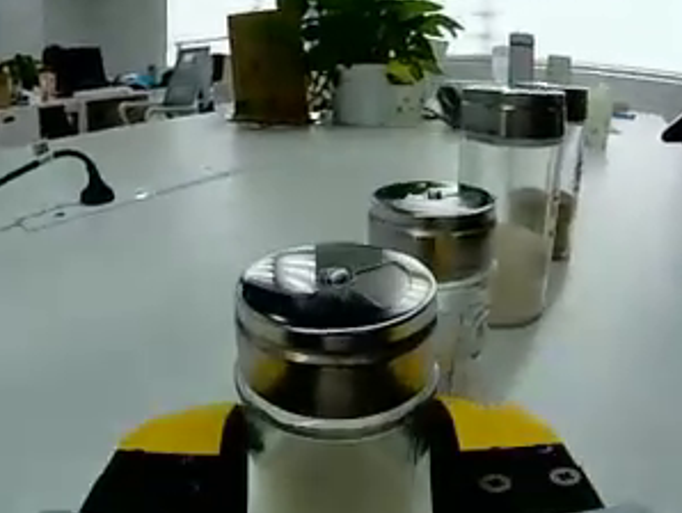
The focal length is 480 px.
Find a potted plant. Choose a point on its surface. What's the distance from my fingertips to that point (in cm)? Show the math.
Where the fingertips would meet: pixel (333, 379), depth ≈ 12.4 cm
Potted plant: pixel (376, 21), depth ≈ 93.9 cm
Forward = object depth - fingertip depth = 93.9 - 12.4 = 81.5 cm
Right of the fingertips ≈ 7.0 cm
Down from the fingertips ≈ -40.2 cm
Total distance = sqrt(forward^2 + right^2 + down^2) = sqrt(81.5^2 + 7.0^2 + (-40.2)^2) = 91.1 cm
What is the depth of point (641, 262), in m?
0.306
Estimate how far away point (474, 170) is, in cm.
23.2
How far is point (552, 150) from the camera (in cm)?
21.4
